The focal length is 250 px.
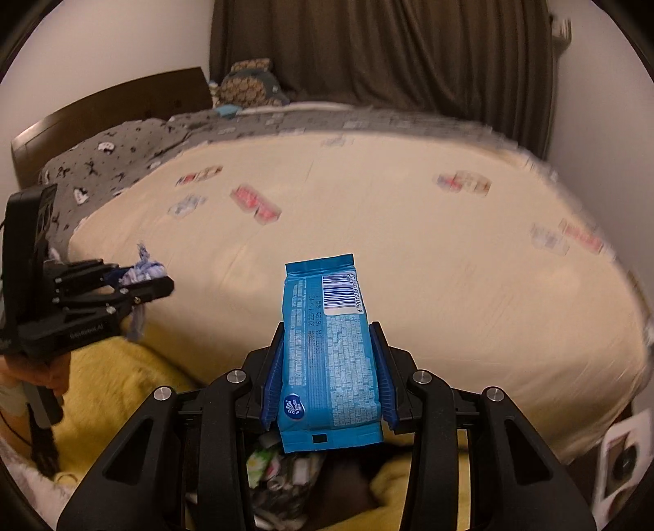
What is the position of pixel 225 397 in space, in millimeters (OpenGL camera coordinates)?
(-30, -39, -64)

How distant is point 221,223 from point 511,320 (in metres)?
0.368

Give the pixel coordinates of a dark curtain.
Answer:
(368,49)

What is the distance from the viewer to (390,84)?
1.260 meters

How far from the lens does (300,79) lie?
145.2cm

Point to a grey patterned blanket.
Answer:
[123,151]

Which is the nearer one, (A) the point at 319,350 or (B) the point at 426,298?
(A) the point at 319,350

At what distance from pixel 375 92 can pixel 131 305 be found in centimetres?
171.5

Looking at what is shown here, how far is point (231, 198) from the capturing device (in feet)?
1.277

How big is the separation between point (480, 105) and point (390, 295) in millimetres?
1771

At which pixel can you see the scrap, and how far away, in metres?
[141, 272], 0.178 metres

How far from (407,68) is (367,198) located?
1.460 m

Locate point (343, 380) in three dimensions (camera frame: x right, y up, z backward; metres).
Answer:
(0.006, -0.042, -0.088)

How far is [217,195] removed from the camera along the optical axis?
405 millimetres

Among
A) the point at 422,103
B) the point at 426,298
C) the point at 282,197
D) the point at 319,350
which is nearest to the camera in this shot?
the point at 319,350

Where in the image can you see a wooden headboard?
[110,106]

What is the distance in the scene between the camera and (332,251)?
27.1 cm

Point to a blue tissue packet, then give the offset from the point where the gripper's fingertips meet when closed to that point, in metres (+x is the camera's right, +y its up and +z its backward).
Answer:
(327, 355), offset (-0.001, 0.002, 0.033)

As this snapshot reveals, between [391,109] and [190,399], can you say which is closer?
[190,399]

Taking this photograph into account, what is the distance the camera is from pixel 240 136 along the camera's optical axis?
0.786 m

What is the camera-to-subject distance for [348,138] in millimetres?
625

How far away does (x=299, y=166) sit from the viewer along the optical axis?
48.3 centimetres
